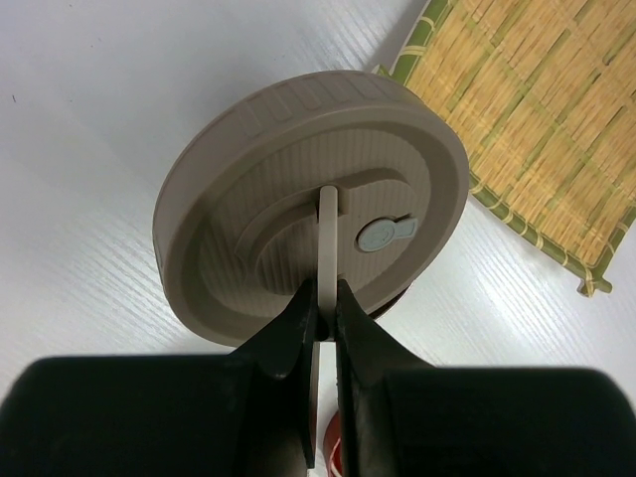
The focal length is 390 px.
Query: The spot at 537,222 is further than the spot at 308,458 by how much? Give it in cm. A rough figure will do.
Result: It's 18 cm deeper.
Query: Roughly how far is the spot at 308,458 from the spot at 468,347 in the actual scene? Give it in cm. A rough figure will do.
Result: approx 25 cm
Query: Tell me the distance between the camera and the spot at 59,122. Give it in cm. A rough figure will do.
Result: Estimated at 18 cm.
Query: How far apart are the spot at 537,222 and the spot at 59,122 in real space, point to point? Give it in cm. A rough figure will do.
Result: About 28 cm.
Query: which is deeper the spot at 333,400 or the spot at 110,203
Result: My answer is the spot at 110,203.
